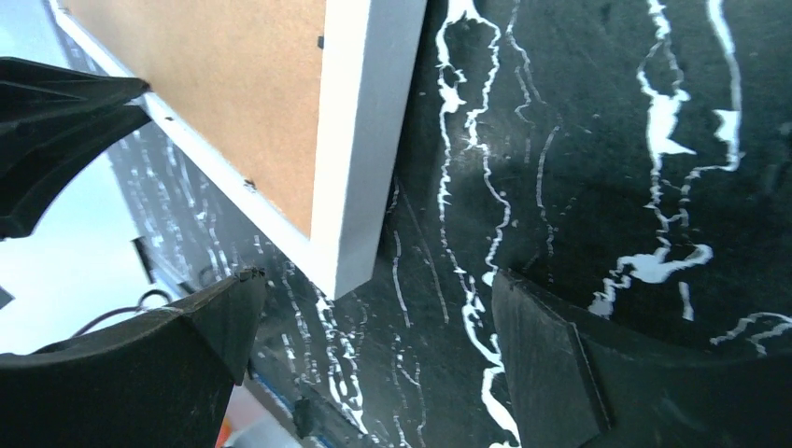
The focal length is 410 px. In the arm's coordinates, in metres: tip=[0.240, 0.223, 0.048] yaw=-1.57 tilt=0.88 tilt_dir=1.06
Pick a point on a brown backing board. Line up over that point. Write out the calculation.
Brown backing board: pixel (226, 55)
Spot straight below the gripper: (436, 242)
Error right in the picture ≈ -0.115 m
Error up in the picture ≈ 0.068 m
Picture right, in the arm's axes = (cos(yaw), sin(yaw)) = (cos(-1.57), sin(-1.57)) = (0.001, -1.000)
Picture up, in the arm's axes = (-sin(yaw), cos(yaw)) = (1.000, 0.001)
Move = error right · picture right + error up · picture up = -0.115 · (0.001, -1.000) + 0.068 · (1.000, 0.001) = (0.068, 0.115) m
Target = tip + move = (0.240, 0.223) + (0.068, 0.115) = (0.308, 0.338) m
Distance to move = √(0.068² + 0.115²) = 0.134 m
Lined up already (within 0.02 m)? 0.134 ≥ 0.02, so no
